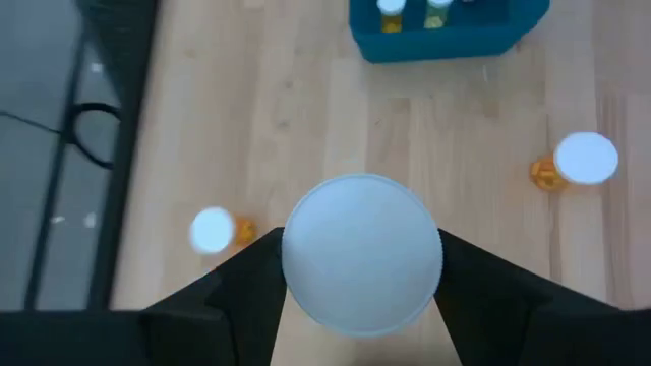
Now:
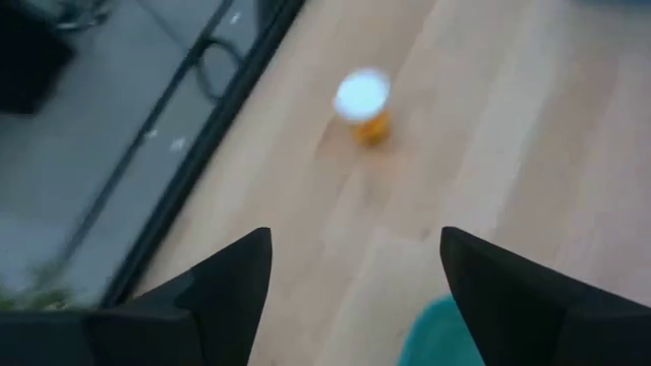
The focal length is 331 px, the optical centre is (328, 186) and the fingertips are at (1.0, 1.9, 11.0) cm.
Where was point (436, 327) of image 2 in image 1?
out of view
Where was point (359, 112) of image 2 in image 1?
[215, 249]
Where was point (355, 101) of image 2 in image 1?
[207, 241]
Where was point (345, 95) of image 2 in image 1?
[198, 231]
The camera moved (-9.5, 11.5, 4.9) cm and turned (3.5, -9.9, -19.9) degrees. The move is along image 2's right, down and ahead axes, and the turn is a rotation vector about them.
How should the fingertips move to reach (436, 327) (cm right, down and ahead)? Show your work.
Same point in image 1: out of view, so can't triangulate
Estimated depth ≈ 21.0 cm
Right of the camera ≈ 7.0 cm
Down from the camera ≈ 9.1 cm
From the fingertips = (right, down, depth) - fingertips = (7.0, 9.1, 21.0) - (1.0, 1.9, 11.0) = (6.0, 7.2, 10.0) cm
If I closed now, would that point be between the fingertips? no
